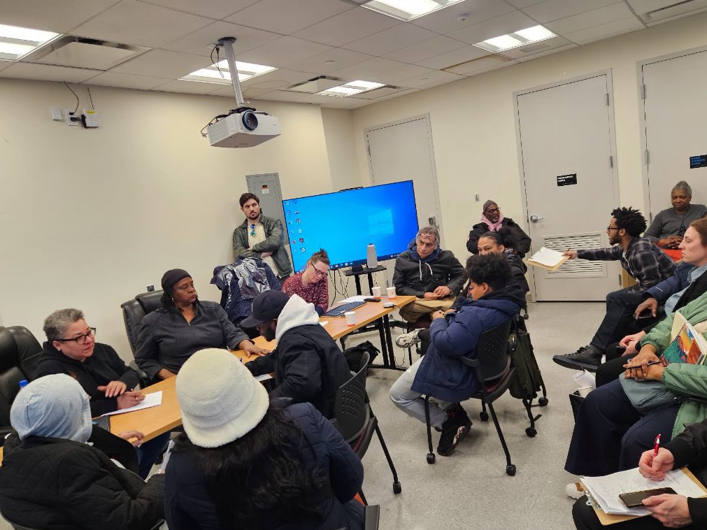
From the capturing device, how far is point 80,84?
4003 mm

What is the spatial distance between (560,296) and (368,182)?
3.22 metres

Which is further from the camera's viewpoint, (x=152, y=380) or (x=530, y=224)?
(x=530, y=224)

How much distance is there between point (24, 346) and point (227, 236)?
8.54 ft

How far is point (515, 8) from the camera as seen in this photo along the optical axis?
3.82m

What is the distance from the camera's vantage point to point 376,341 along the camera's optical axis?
17.4ft

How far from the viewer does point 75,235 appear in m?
3.89

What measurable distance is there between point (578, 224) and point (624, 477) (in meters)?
4.82

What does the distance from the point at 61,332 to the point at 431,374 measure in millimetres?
1896

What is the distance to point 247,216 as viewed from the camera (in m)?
4.99

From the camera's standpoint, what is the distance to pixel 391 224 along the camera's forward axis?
4.94m

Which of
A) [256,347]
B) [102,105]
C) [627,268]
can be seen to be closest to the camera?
[256,347]

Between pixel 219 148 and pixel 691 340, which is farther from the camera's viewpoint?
pixel 219 148

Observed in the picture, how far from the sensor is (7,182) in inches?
139

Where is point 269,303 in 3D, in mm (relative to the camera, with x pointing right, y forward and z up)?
(-423, 2437, -196)

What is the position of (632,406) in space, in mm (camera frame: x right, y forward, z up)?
(1159, 2022, -589)

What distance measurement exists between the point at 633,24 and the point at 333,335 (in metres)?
4.44

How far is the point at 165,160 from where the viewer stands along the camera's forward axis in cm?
461

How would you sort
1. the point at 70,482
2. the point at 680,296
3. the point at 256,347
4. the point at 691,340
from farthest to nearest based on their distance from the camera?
1. the point at 256,347
2. the point at 680,296
3. the point at 691,340
4. the point at 70,482

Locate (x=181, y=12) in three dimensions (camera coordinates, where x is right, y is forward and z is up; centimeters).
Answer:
(-103, 293, 151)

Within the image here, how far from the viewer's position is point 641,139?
5.38m

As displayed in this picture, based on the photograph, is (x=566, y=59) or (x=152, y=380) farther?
(x=566, y=59)

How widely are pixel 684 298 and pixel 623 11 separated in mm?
3267
